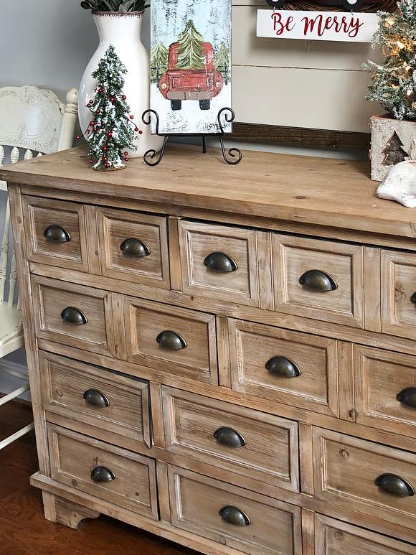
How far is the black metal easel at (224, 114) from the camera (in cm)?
196.9
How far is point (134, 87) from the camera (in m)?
1.983
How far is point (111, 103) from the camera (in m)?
1.884
